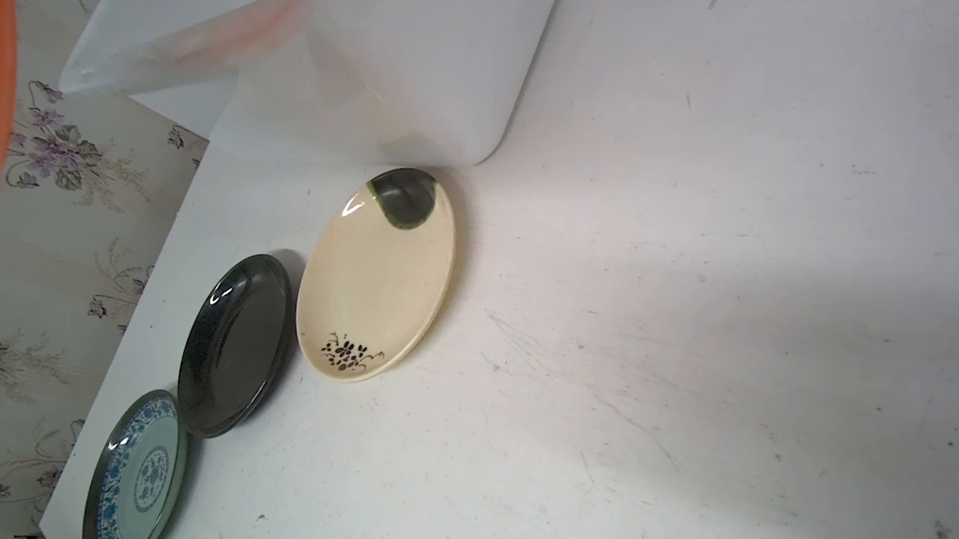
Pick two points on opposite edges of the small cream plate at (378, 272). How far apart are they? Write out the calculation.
Physical size ≈ 14.8 cm
Edges: (325, 373), (432, 177)
Size in the image = √((432 - 325)² + (373 - 177)²) = 223 px
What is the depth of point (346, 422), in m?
0.309
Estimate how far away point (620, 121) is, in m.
0.269
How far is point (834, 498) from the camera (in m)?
0.169
